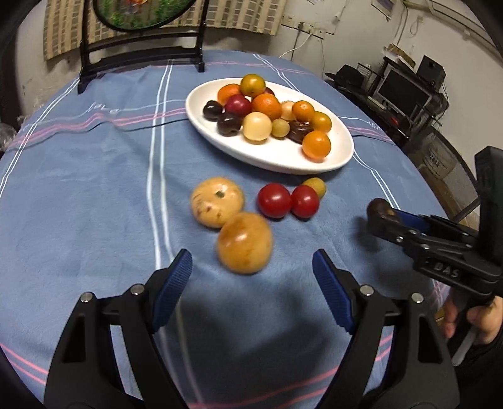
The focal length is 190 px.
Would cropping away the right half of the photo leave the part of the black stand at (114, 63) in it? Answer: yes
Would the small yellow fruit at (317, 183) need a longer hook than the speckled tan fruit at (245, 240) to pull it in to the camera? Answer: yes
